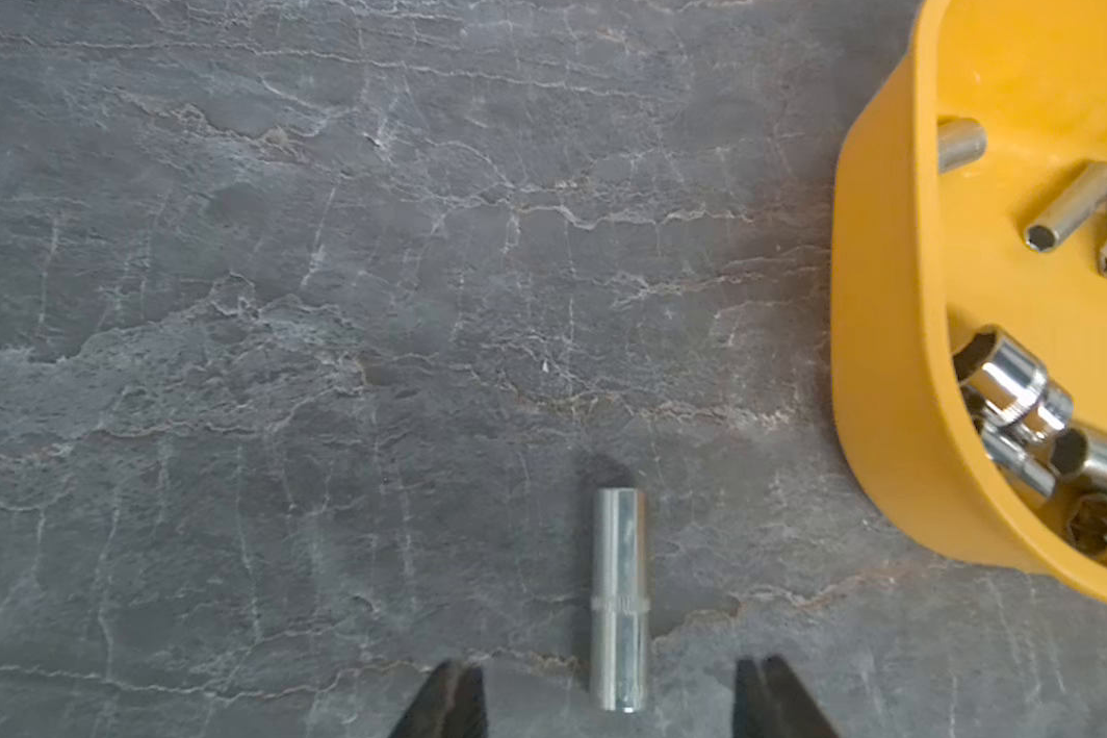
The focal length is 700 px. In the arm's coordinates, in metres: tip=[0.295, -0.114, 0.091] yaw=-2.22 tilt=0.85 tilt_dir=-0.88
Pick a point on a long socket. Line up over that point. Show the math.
Long socket: at (618, 591)
Spot straight below the gripper: (521, 633)
Offset right in the image ≈ 0.022 m
Offset up in the image ≈ 0.009 m
Image right, in the arm's axes = (cos(yaw), sin(yaw)) = (cos(-2.22), sin(-2.22)) = (-0.605, -0.797)
Image up, in the arm's axes = (-sin(yaw), cos(yaw)) = (0.797, -0.605)
Move = offset right · image right + offset up · image up = 0.022 · (-0.605, -0.797) + 0.009 · (0.797, -0.605) = (-0.006, -0.023) m
Target = tip + move = (0.295, -0.114) + (-0.006, -0.023) = (0.289, -0.137) m
Distance to move = √((-0.006)² + (-0.023)²) = 0.024 m
Already lined up (within 0.02 m)? 0.024 ≥ 0.02, so no
